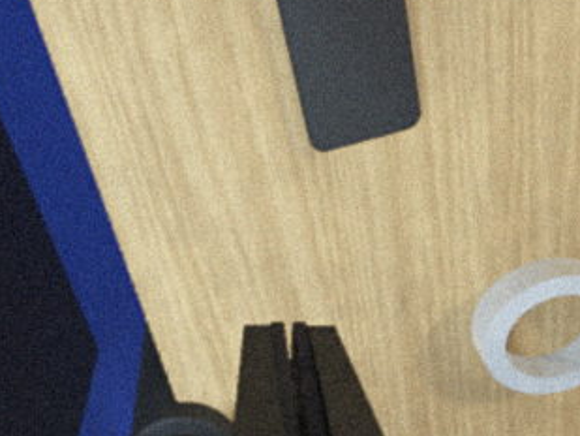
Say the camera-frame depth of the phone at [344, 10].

approximately 35.8 cm

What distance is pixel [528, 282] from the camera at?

approximately 45.2 cm

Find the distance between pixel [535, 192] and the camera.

approximately 44.0 cm

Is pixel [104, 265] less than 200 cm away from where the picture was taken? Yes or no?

yes

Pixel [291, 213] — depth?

approximately 42.5 cm

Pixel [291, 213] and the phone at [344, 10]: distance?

approximately 13.6 cm

